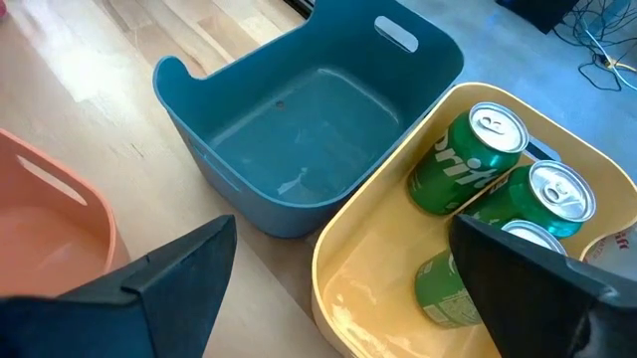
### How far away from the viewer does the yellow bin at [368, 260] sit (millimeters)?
Approximately 324 millimeters.

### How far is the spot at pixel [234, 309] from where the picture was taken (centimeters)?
Approximately 29.0 centimeters.

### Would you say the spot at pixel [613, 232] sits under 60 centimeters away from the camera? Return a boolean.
True

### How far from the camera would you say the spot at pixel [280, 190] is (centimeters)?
Approximately 35.1 centimeters.

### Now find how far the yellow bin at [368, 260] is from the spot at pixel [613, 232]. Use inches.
Approximately 8.4 inches.

